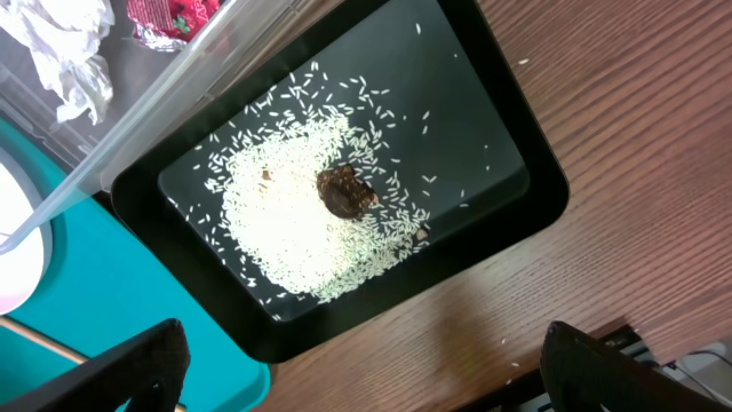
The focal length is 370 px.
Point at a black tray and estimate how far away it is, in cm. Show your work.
Pixel: (517, 193)
Edge pixels: (272, 59), (397, 302)
Size in the image = √((397 − 272)² + (302 − 59)²) = 273 px
True size ≈ 19.7 cm
Distance = focal length × true size ÷ size in the image = 370 × 19.7 ÷ 273 = 26.7 cm
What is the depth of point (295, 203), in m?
0.289
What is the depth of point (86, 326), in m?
0.347
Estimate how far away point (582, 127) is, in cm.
26.1
